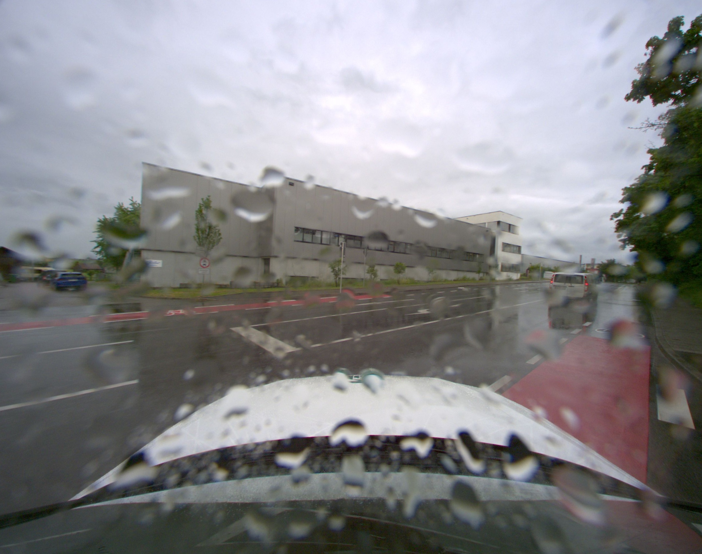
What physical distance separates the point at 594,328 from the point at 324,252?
875 inches

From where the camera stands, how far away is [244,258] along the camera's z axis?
90.8 feet

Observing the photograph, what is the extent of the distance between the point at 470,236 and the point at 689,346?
125 feet

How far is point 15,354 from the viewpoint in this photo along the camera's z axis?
4810mm

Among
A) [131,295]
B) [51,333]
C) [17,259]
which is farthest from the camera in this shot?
[17,259]

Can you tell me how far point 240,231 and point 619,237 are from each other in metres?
34.2

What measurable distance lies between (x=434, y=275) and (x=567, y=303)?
831 inches

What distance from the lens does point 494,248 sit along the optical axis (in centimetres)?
4765

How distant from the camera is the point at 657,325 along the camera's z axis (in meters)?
8.22

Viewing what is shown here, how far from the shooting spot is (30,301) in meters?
13.6

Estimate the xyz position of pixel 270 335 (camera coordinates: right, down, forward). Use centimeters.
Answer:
(-205, 142, 632)

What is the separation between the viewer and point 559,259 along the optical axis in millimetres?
78001

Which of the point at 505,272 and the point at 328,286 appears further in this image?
the point at 505,272

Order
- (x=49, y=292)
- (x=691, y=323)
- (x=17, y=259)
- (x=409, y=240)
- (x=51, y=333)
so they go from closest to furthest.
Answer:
(x=51, y=333)
(x=691, y=323)
(x=49, y=292)
(x=409, y=240)
(x=17, y=259)

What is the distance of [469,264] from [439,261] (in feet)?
23.7

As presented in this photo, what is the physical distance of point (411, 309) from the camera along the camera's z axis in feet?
35.7

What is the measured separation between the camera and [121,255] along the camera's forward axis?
2835cm

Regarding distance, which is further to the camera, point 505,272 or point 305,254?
point 505,272

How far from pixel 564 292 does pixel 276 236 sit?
21.9m

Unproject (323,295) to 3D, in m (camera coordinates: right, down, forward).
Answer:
(-1.95, 1.18, 15.63)

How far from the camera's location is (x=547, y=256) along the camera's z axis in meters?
72.6

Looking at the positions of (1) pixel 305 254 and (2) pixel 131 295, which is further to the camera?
(1) pixel 305 254

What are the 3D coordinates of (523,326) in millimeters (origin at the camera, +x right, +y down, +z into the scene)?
(4962, 1504, 7789)
